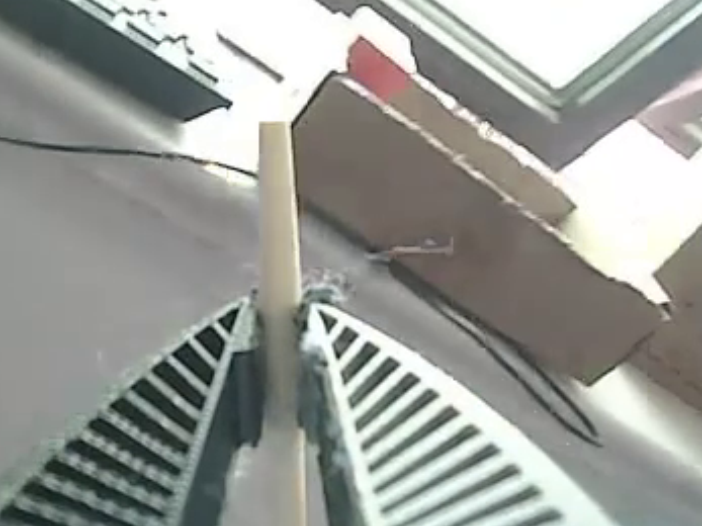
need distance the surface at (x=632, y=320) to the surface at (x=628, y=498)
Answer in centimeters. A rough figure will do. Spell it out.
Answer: eleven centimetres
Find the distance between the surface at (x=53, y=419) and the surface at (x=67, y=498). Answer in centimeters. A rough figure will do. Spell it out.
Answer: thirty-six centimetres
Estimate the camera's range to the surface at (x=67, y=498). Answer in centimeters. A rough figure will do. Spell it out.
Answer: nine centimetres
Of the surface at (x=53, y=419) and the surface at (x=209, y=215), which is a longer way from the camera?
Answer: the surface at (x=53, y=419)
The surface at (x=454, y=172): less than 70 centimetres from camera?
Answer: yes
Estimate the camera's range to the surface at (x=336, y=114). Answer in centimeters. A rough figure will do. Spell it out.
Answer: thirty-five centimetres
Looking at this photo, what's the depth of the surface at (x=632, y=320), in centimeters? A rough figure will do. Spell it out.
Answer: forty centimetres
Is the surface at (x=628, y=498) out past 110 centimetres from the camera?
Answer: no
